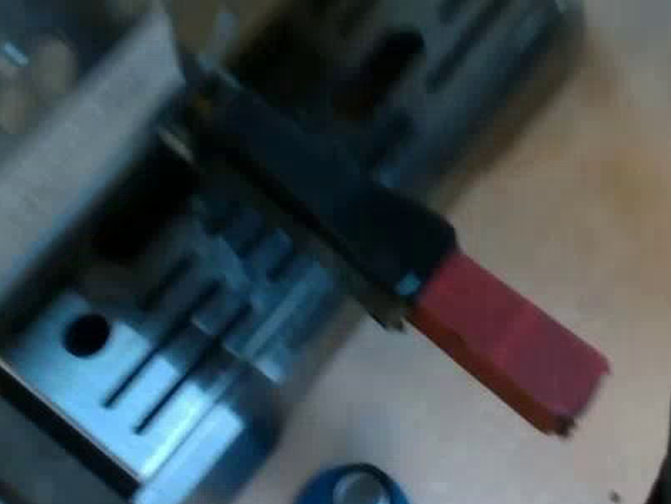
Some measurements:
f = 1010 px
How far does the camera sit from the drip tray @ (176, 349)?
0.388 m.
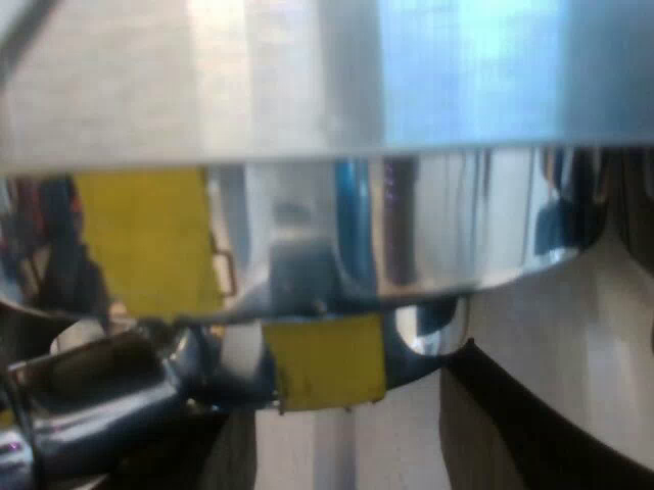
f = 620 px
How far does the camera sit from the spot at (586, 376)?
0.164 m.
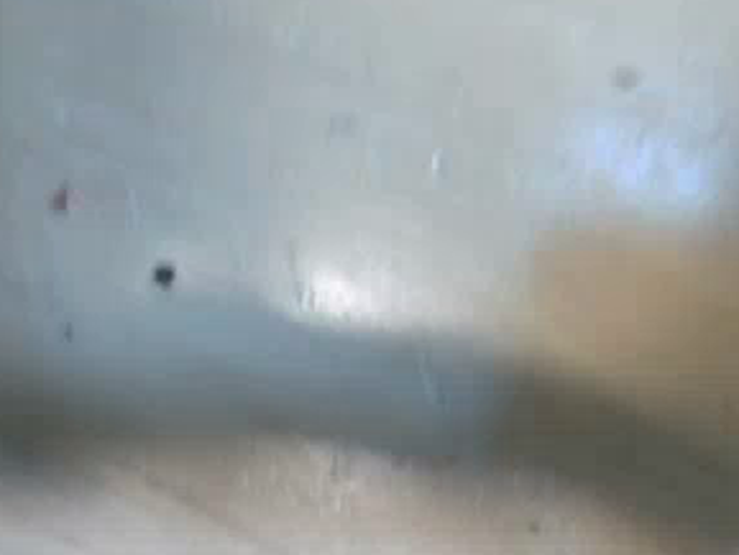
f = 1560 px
How far does the camera sit from the spot at (193, 34)?
0.259 m.
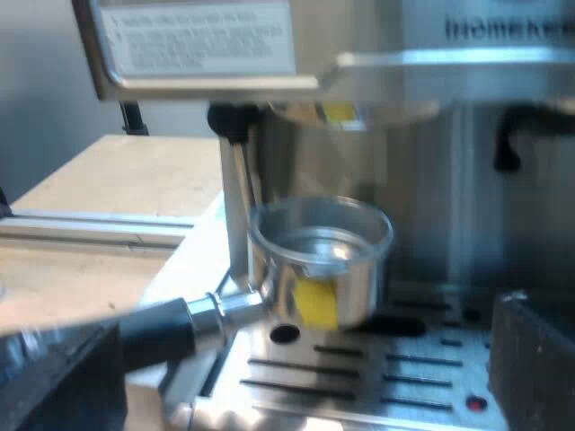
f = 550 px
How far does the camera sit from the spot at (95, 15)?
0.201 m.
